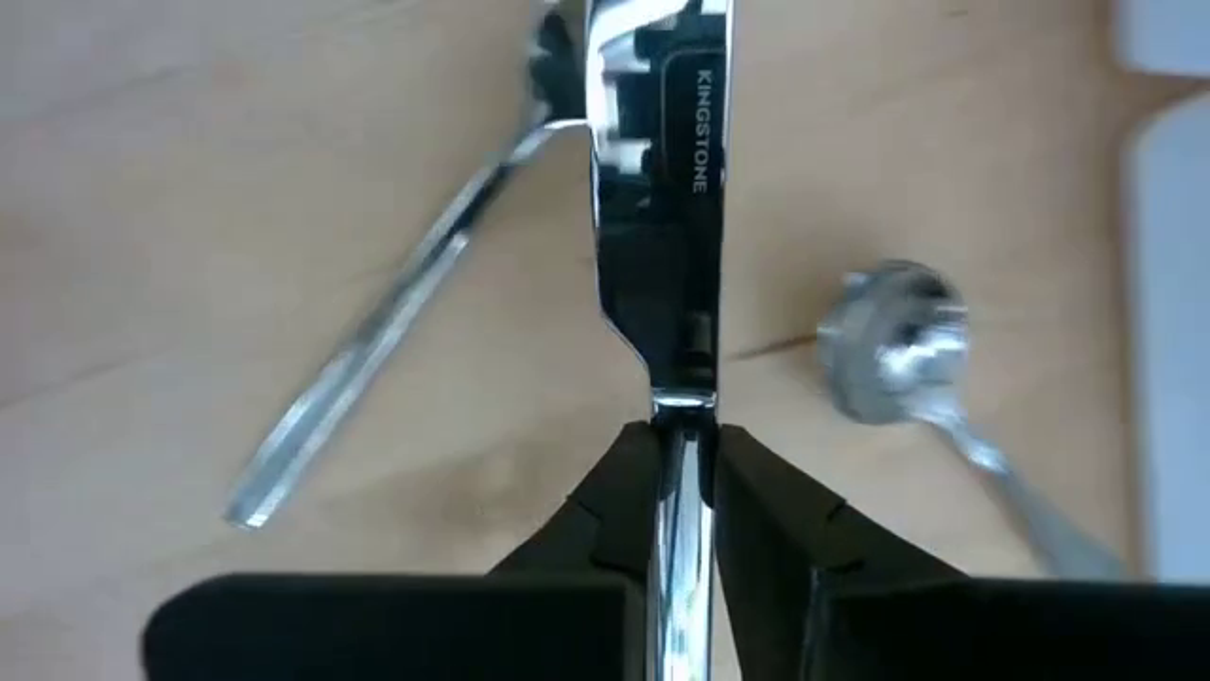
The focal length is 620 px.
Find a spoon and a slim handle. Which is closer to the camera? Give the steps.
Spoon: pixel (312, 417), depth: about 14.0 cm
Slim handle: pixel (1078, 558), depth: about 20.1 cm
Compare the depths: 14.0 < 20.1
Closer: spoon
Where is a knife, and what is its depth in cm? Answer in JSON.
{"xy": [656, 57], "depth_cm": 8.0}
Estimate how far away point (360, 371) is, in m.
0.138
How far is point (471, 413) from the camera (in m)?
0.146
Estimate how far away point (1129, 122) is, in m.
0.149
